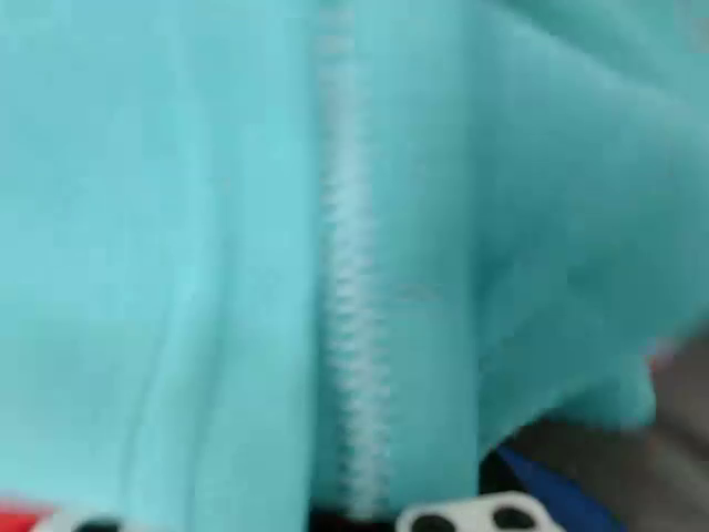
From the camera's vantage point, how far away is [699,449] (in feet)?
0.451

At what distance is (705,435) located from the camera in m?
0.136

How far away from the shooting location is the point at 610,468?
0.481 ft

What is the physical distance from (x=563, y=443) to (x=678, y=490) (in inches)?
1.33

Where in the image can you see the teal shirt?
(221, 244)

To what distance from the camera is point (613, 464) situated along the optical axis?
146 mm

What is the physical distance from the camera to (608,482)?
14.6cm

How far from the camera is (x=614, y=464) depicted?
145mm

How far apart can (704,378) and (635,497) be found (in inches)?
1.61

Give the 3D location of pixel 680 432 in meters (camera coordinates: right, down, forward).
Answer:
(0.091, 0.046, 0.135)

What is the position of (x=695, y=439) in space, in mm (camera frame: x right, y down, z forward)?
(95, 48, 136)

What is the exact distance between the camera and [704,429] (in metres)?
0.135

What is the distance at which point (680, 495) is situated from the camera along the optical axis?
14.4 centimetres
